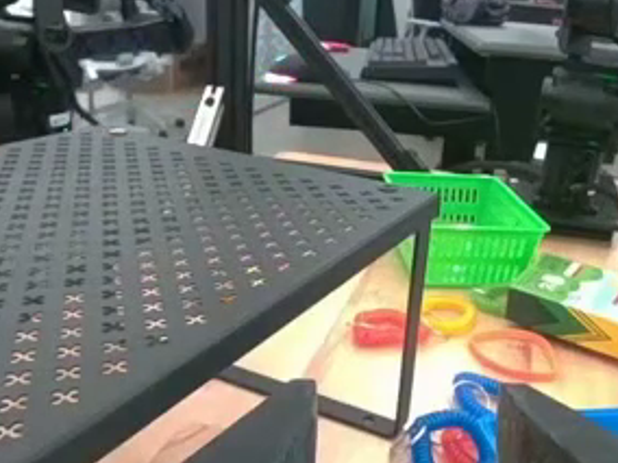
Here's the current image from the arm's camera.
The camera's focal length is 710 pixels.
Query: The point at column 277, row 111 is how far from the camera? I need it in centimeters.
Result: 108.9
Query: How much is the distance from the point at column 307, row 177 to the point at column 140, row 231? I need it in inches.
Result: 4.0
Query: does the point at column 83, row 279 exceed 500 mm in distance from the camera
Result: no
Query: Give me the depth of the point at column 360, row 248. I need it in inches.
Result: 10.4
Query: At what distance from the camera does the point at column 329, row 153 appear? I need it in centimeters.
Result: 106.2
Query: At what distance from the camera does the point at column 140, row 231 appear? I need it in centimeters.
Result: 27.1
